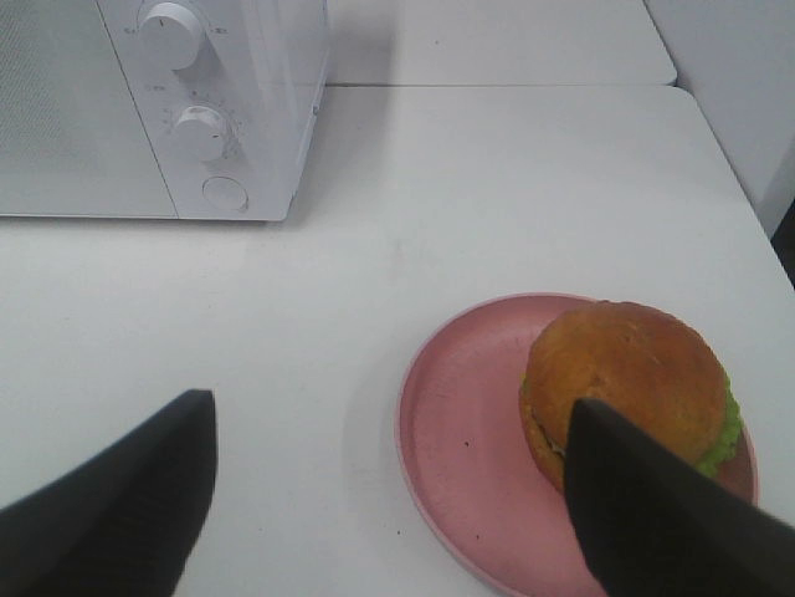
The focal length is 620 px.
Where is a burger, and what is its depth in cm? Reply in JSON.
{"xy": [627, 355], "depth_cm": 31.4}
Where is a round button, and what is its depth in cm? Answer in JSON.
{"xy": [225, 192], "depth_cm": 50.0}
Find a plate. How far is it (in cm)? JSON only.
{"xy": [476, 484], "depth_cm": 37.3}
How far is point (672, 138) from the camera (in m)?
0.60
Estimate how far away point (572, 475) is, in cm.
11.8
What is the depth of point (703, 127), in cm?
61.5
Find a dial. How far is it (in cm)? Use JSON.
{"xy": [203, 131], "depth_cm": 44.0}
